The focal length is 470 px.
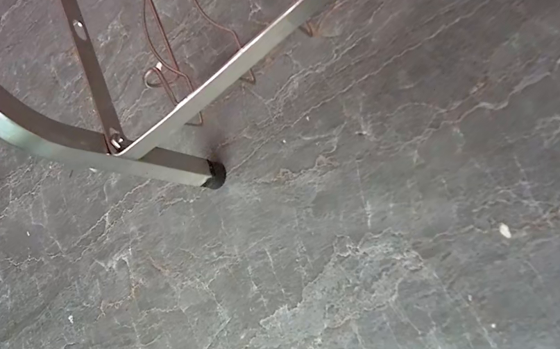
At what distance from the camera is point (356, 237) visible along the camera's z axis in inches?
9.60

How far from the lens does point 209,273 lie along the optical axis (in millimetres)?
284

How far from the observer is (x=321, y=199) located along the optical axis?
0.837ft

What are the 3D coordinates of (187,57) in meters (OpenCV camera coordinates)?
(-0.061, -0.071, 0.311)

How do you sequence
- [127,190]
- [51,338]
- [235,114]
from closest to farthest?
1. [235,114]
2. [127,190]
3. [51,338]

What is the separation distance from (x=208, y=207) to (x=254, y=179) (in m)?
0.036

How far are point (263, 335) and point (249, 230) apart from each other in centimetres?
5.7

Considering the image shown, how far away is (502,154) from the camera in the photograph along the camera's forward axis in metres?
0.216

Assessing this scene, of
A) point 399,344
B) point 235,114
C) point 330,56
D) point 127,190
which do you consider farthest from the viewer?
point 127,190

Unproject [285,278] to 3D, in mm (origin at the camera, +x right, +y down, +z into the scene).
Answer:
(3, 55, 260)

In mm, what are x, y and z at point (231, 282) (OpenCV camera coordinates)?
(-29, 61, 276)

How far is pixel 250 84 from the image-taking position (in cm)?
28.5

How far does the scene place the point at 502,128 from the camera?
0.217m

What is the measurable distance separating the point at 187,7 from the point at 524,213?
234 mm

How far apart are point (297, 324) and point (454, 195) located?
105 millimetres

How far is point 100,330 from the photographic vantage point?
0.323 metres

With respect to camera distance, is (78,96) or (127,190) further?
(78,96)

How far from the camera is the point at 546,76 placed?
0.211 metres

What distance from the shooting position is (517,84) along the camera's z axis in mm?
216

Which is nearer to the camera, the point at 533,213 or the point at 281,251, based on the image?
the point at 533,213

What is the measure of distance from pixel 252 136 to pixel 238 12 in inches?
2.96

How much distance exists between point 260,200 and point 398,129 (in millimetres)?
87

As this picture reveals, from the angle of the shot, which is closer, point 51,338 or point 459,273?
point 459,273
